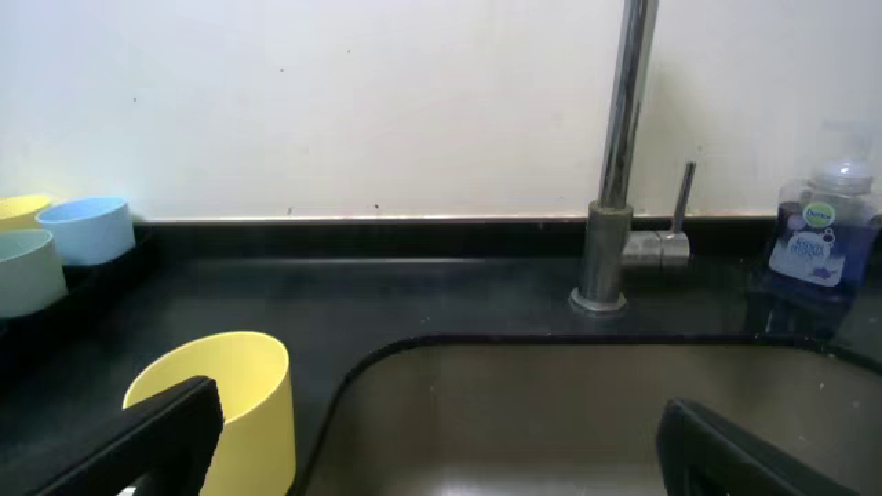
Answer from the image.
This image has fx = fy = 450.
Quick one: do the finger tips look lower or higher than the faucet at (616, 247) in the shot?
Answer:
lower
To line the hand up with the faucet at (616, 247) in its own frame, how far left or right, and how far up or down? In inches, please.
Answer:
right 5.6; down 3.9
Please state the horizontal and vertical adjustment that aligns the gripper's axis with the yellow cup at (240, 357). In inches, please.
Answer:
left 4.7; down 4.0
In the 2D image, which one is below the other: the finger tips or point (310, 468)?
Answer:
point (310, 468)
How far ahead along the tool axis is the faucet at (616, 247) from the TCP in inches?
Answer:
10.5
